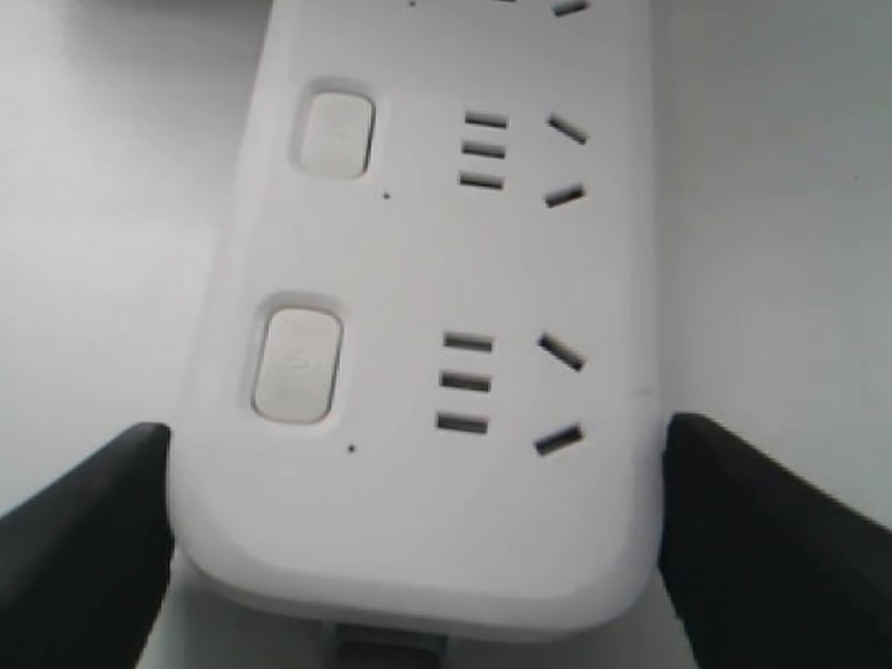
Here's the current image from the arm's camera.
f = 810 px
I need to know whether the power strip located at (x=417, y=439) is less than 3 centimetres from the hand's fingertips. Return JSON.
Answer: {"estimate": true}
